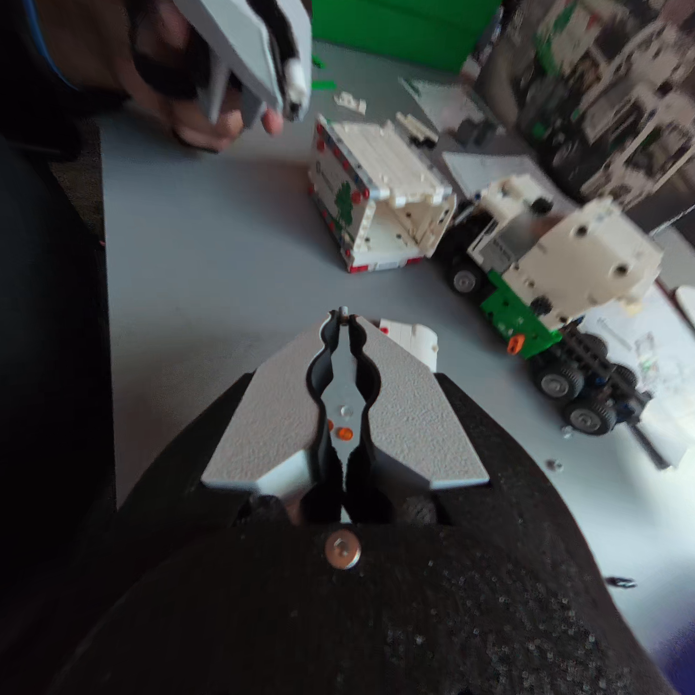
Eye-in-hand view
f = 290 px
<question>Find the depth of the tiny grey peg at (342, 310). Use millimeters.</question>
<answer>approx. 146 mm</answer>
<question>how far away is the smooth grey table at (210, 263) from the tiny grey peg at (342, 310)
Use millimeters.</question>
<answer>approx. 117 mm</answer>
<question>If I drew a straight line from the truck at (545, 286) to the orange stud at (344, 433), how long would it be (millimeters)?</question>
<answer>approx. 170 mm</answer>
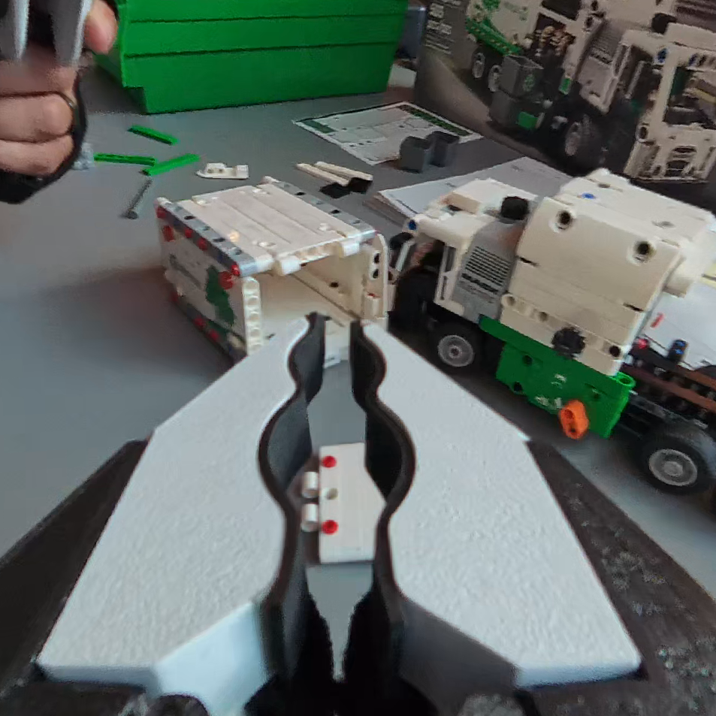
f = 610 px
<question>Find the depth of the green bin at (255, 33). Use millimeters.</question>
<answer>approx. 564 mm</answer>
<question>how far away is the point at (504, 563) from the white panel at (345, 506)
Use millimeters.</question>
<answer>approx. 160 mm</answer>
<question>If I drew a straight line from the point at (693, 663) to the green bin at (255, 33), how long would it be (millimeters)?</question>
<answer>approx. 610 mm</answer>
